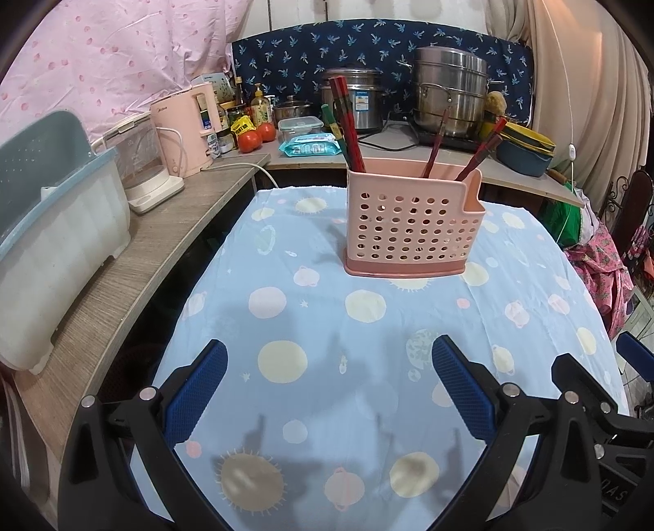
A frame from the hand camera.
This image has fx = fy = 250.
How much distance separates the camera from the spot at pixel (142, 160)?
Approx. 51.6 centimetres
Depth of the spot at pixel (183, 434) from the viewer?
Approx. 6.1 centimetres
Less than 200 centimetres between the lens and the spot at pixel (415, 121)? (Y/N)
Y
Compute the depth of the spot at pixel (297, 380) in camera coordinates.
Approx. 23.4 centimetres
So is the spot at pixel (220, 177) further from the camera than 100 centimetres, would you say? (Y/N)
N
